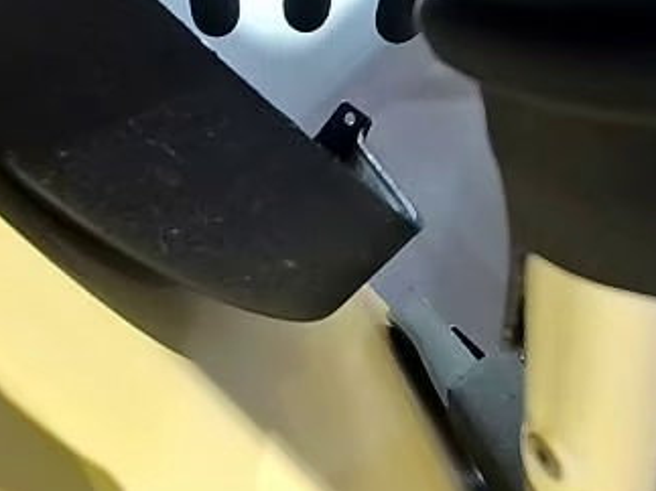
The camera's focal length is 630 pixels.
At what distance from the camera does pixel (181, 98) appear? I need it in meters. 0.119 meters.
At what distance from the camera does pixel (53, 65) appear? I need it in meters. 0.113 meters.
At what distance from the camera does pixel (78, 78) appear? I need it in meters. 0.114 meters.
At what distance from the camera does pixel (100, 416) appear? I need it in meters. 0.106 meters.
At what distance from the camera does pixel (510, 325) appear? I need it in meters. 0.082 meters.
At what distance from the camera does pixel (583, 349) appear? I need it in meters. 0.071 meters.
